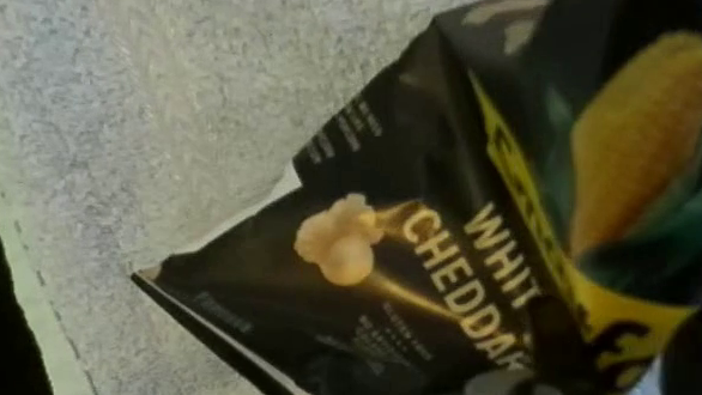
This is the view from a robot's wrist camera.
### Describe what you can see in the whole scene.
A shiny black bag of white cheddar popcorn lies at an angle on a pale grey, textured surface. The bag is printed with a piece of popcorn, an ear of corn and a yellow band. Dark, rounded shapes show at the lower right edge, and there is a dark area at the lower left.

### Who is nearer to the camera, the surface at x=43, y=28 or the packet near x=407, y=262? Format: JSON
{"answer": "packet near x=407, y=262"}

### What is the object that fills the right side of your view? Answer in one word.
Bag

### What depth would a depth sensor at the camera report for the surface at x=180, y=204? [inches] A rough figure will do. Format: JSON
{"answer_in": 9}

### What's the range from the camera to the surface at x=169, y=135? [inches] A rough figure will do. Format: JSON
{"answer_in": 9}

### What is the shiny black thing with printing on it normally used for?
It is used to hold and store a snack such as popcorn until it is eaten.

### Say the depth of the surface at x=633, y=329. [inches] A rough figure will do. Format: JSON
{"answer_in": 5}

